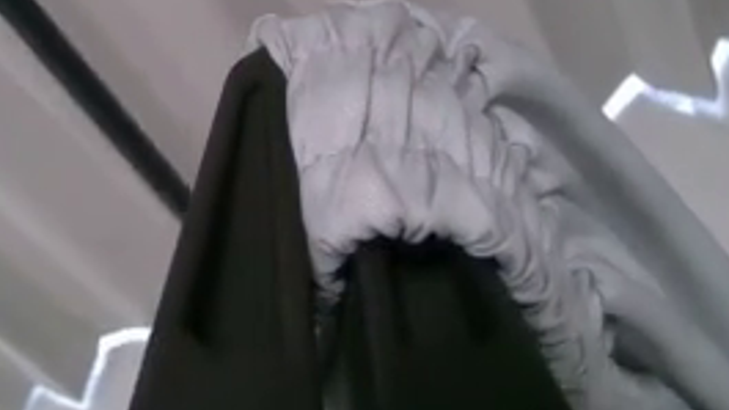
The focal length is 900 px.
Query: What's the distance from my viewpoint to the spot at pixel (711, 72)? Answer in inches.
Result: about 59.1 inches
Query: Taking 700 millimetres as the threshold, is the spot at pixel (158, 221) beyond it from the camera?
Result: yes
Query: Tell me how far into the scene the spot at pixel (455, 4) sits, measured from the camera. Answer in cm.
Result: about 128.4 centimetres
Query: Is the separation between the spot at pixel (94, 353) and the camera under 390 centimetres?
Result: yes
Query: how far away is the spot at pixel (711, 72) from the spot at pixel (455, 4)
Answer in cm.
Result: about 47.7 centimetres
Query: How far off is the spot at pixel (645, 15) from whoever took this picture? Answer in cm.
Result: about 143.0 centimetres
